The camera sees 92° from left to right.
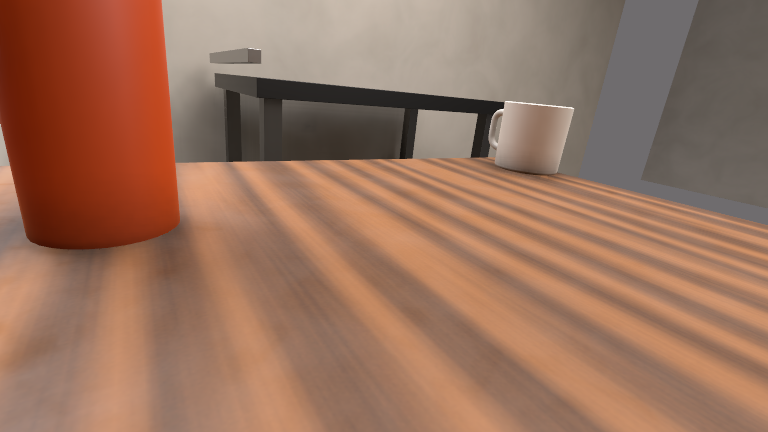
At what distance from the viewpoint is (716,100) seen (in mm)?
4655

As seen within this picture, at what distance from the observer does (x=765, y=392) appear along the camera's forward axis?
0.486ft

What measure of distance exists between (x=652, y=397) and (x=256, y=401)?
0.144 metres

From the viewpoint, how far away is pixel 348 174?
44.5cm

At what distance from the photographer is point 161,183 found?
0.227 metres

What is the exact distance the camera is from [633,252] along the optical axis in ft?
0.936

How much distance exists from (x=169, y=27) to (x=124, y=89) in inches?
69.79

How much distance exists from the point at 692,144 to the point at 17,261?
21.047ft

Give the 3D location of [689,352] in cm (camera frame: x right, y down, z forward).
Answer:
(13.9, 6.2, 16.9)

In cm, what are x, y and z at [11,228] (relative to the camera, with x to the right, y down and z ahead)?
(-22.3, 0.7, 22.2)

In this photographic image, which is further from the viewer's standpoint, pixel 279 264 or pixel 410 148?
pixel 410 148

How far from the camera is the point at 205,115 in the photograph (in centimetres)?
178.0

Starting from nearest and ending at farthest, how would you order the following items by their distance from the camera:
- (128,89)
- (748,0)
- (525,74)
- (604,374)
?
(604,374), (128,89), (525,74), (748,0)

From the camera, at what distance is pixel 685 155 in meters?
4.973

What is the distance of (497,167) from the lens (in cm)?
59.4

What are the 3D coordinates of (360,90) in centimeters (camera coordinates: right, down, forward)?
(-8.4, -44.7, 132.4)

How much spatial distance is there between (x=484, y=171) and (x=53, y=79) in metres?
0.482

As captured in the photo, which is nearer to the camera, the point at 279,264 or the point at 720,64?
the point at 279,264

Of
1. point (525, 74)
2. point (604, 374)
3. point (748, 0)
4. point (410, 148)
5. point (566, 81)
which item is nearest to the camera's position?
point (604, 374)

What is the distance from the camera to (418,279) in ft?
0.691

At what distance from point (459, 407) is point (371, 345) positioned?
0.042m

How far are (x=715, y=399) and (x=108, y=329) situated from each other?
0.236 m

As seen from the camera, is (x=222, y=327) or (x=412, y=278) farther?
(x=412, y=278)
